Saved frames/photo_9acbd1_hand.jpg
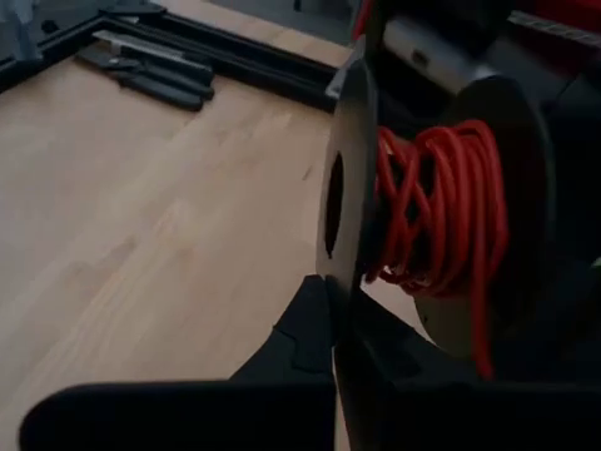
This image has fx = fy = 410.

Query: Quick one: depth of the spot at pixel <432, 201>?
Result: 101 mm or so.
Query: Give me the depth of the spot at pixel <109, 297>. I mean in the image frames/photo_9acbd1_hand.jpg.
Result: 265 mm.
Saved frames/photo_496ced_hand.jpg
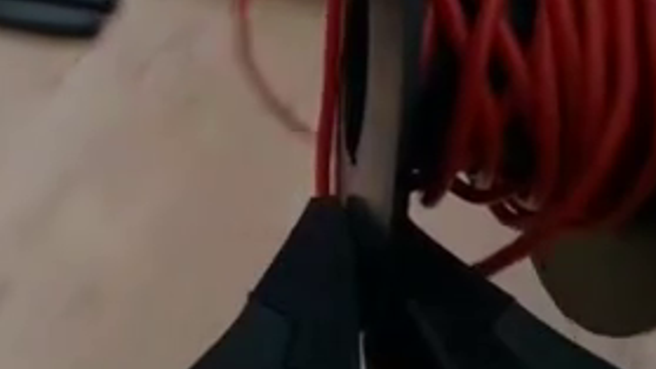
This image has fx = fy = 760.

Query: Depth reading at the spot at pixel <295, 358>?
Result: It's 65 mm away.
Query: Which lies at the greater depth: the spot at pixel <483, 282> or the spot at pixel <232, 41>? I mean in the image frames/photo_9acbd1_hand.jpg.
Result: The spot at pixel <232, 41>.
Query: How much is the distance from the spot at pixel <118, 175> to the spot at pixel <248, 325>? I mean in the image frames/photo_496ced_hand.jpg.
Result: roughly 316 mm
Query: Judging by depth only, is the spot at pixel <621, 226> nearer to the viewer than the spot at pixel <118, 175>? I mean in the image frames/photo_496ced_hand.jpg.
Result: yes
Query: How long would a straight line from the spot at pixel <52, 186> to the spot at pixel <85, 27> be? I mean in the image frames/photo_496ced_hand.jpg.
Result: Just about 124 mm.
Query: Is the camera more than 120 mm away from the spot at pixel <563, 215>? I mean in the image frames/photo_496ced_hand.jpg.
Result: no
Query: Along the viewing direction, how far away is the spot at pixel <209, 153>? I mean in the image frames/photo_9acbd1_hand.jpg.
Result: Approximately 380 mm.
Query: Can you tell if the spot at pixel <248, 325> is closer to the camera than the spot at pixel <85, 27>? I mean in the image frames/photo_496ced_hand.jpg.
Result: yes
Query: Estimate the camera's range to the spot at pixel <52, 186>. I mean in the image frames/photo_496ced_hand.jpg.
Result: 365 mm or so.
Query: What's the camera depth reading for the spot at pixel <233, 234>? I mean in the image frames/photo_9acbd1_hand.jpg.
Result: Maybe 319 mm.
